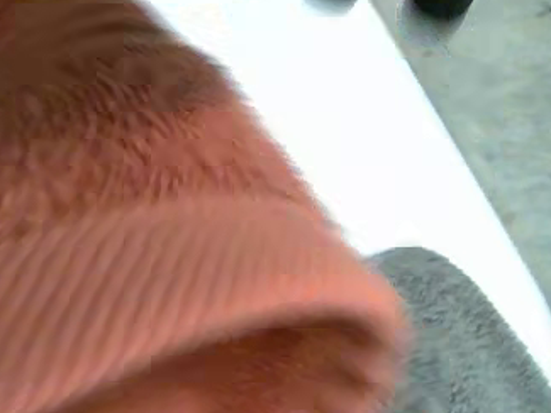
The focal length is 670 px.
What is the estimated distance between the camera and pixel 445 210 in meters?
0.496

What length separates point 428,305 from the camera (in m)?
0.278

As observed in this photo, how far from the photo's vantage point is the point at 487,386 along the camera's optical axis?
27.1 cm

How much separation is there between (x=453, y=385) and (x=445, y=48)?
363 millimetres

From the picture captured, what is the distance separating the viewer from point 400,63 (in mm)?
542

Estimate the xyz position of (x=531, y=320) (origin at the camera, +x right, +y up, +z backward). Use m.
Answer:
(0.193, -0.086, -0.559)

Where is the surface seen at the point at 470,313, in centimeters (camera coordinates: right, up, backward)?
(8.0, -4.4, -30.0)

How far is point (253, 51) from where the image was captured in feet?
1.197

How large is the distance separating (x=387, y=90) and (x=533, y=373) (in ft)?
0.780

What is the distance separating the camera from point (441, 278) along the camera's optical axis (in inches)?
12.01

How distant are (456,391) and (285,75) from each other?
203mm

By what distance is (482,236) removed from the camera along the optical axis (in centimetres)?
53.9

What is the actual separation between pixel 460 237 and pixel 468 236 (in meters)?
0.018

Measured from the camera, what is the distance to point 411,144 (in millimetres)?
492

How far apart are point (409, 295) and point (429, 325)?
18 mm

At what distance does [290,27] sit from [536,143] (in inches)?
9.57

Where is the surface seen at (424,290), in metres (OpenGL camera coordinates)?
(0.059, -0.033, -0.288)

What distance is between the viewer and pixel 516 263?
0.580 meters
